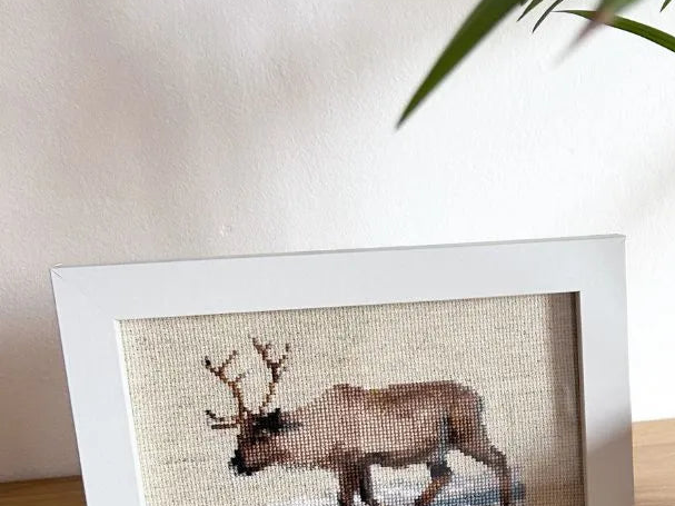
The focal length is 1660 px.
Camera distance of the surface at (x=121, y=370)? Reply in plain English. 63 centimetres from the camera.
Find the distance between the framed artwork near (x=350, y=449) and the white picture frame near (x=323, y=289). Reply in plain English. About 6 centimetres apart.
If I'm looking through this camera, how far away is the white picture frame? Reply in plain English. I'd estimate 63 centimetres.
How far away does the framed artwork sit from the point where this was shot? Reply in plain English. Approximately 65 centimetres.
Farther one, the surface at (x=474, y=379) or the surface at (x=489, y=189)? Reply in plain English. It would be the surface at (x=489, y=189).
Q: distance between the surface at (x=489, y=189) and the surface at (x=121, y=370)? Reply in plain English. About 23 centimetres, straight-line.
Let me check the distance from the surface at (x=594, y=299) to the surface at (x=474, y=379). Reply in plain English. I'd say 6 centimetres.
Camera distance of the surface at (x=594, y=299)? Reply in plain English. The surface at (x=594, y=299) sits about 65 centimetres away.
